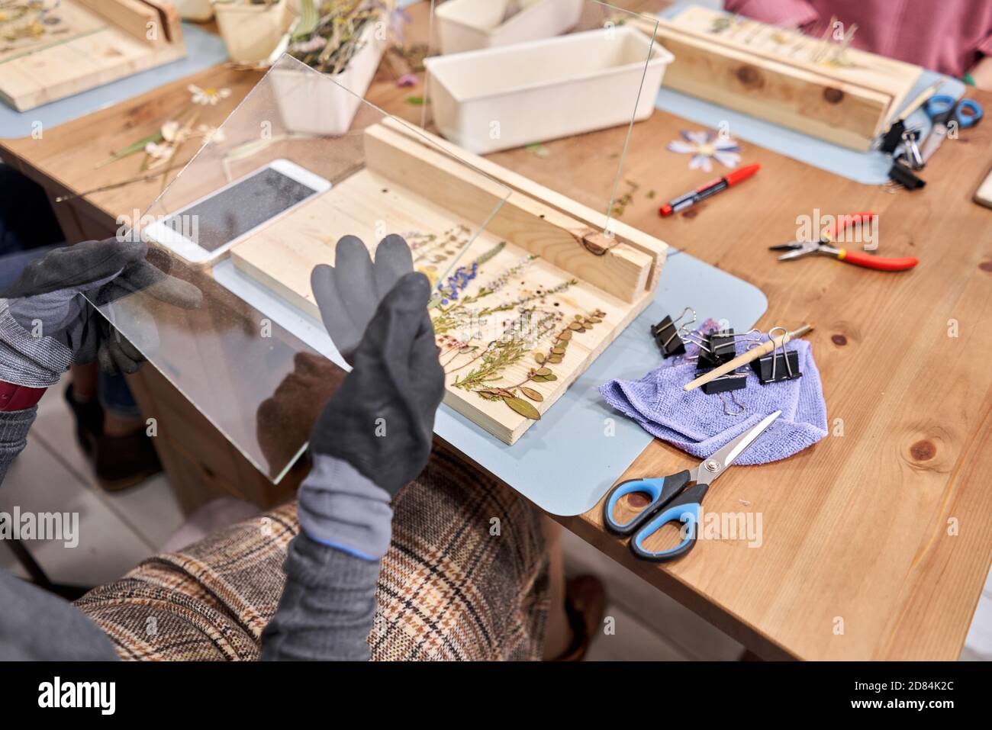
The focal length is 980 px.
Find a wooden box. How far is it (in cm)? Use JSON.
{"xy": [508, 268], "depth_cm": 89.1}
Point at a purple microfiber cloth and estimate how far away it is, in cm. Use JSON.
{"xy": [708, 412], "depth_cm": 78.6}
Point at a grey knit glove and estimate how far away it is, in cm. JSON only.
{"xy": [388, 393], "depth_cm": 65.8}
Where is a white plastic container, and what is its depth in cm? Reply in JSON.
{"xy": [545, 88], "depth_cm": 100.6}
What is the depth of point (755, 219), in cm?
98.3
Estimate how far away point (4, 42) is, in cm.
114.3
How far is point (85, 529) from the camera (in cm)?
142.1
